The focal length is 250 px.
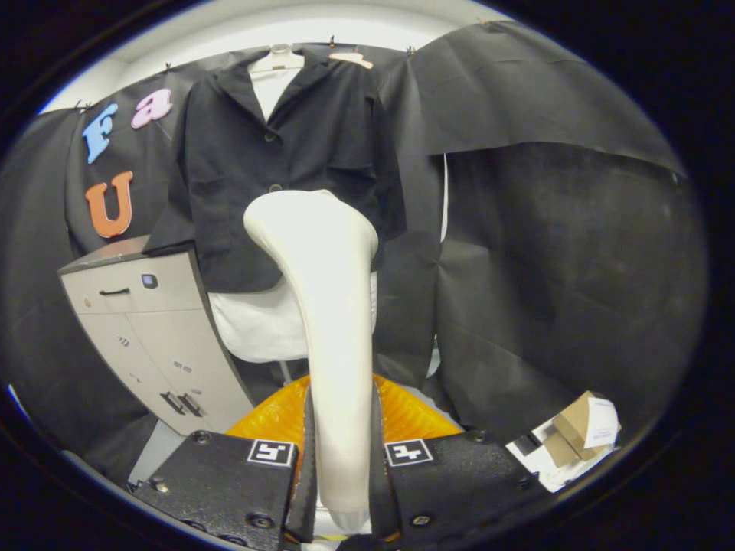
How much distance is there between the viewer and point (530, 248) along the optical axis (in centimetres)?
64.2

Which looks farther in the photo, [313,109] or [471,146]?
[471,146]

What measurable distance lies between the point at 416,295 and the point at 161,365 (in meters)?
1.078

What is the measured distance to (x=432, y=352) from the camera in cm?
121.1

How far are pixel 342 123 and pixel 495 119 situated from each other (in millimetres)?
477

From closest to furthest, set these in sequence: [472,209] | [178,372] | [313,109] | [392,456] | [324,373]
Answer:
[392,456], [324,373], [313,109], [178,372], [472,209]

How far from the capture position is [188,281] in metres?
0.411

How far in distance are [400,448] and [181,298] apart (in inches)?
21.52

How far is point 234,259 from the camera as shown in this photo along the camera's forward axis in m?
0.404

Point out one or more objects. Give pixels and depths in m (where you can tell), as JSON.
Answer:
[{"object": "garment steamer", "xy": [328, 306]}, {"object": "grey cabinet", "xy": [155, 329], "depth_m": 0.430}, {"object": "mannequin", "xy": [279, 57]}, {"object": "dark jacket", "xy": [278, 161], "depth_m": 0.391}]

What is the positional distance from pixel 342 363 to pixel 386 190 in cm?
47.7

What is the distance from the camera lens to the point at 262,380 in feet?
2.061

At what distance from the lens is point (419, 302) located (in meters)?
1.154

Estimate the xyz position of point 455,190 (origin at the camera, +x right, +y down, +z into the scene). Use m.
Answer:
(0.365, -0.391, 0.903)

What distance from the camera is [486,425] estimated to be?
0.822 metres

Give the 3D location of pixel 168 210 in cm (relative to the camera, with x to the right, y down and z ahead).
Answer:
(-43.8, -17.2, 39.4)

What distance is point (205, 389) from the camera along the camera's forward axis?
0.541 metres

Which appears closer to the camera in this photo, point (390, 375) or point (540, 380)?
point (540, 380)
